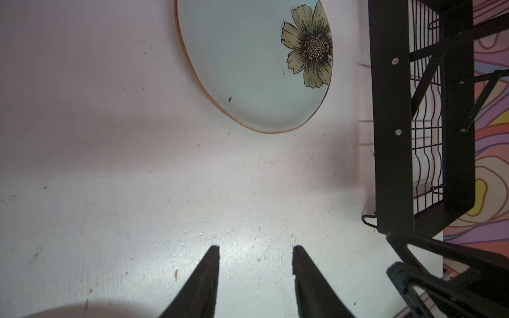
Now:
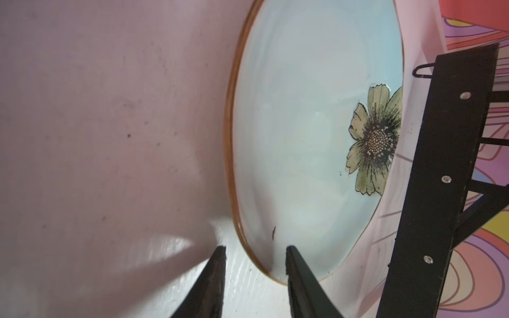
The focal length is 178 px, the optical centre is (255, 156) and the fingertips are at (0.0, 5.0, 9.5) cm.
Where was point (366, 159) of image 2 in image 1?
[309, 62]
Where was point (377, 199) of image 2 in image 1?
[325, 88]
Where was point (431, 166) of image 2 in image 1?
[383, 56]
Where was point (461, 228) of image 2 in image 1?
[416, 96]
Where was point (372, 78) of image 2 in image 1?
[290, 3]
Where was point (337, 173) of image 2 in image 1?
[280, 72]
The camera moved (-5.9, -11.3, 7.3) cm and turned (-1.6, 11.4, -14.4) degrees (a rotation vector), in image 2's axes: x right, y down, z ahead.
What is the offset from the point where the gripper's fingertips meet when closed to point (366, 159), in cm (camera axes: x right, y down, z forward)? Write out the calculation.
Match in image 1: (309, 62)
Lens distortion: small, but non-square pixels can throw off triangulation
Estimated depth ≈ 17.1 cm
Right of the camera = (x - centre x) · depth / focal length = (366 - 255) · 17.1 / 178 = 10.7 cm
Down from the camera = (y - centre y) · depth / focal length = (159 - 156) · 17.1 / 178 = 0.3 cm
From the fingertips = (right, down, depth) - fingertips = (10.7, 0.3, 17.1) - (0.0, 5.0, 9.5) = (10.7, -4.7, 7.6) cm
Between the fingers? no
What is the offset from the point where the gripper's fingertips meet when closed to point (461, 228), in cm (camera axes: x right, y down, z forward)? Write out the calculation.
Match in image 1: (416, 96)
Lens distortion: small, but non-square pixels can throw off triangulation
Estimated depth ≈ 20.4 cm
Right of the camera ≈ 23.7 cm
Down from the camera ≈ 7.7 cm
From the fingertips = (right, down, depth) - fingertips = (23.7, 7.7, 20.4) - (0.0, 5.0, 9.5) = (23.7, 2.7, 10.9) cm
Between the fingers? no
